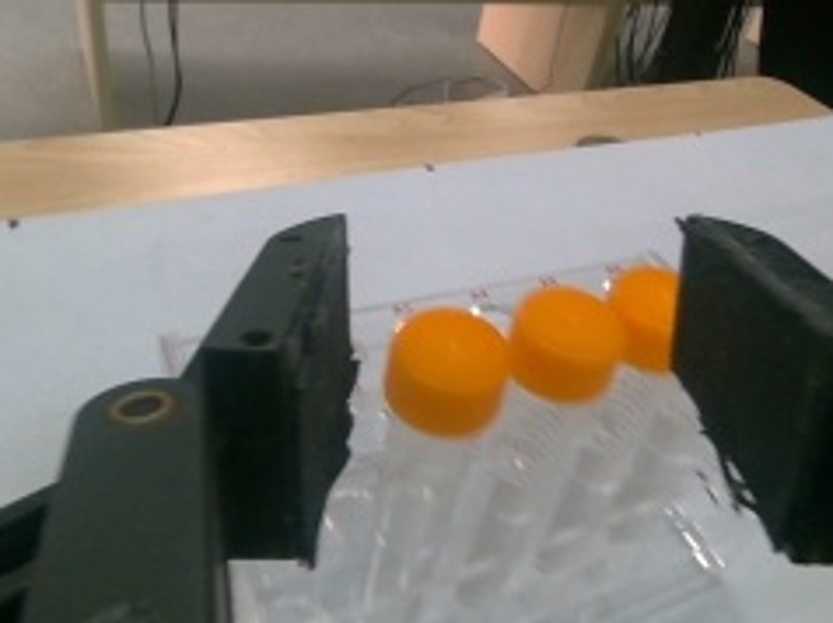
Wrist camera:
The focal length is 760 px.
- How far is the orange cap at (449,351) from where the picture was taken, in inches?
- 5.0 inches
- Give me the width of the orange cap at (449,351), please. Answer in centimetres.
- 2.0 centimetres
